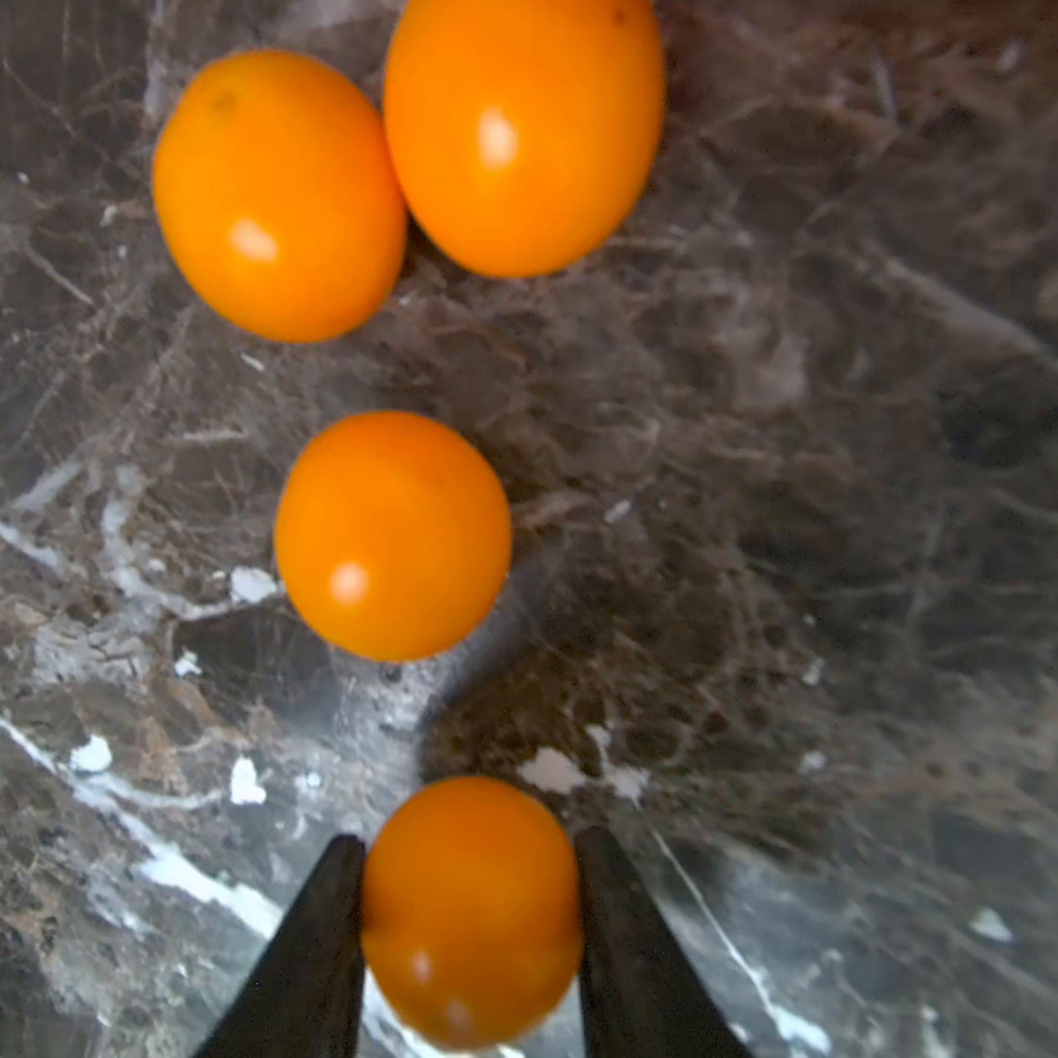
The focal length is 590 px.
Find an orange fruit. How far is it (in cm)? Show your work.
Position in the image: (277, 200)
Opposite edges: (161, 229), (390, 167)
Apparent size = √((390 - 161)² + (229 - 167)²) = 237 px
Real size ≈ 3.0 cm
Depth = focal length · real size / apparent size = 590 · 3.0 / 237 = 7.5 cm
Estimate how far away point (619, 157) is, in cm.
6.4
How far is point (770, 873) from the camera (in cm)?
9.6
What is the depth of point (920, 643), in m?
0.09
